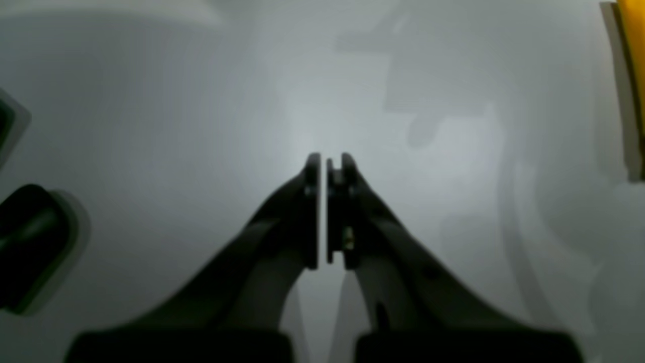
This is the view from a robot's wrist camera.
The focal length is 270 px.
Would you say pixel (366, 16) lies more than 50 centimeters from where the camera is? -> no
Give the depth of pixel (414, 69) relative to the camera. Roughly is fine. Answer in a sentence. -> By my estimate, pixel (414, 69) is 21 centimeters from the camera.
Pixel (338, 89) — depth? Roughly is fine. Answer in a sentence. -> By my estimate, pixel (338, 89) is 22 centimeters from the camera.
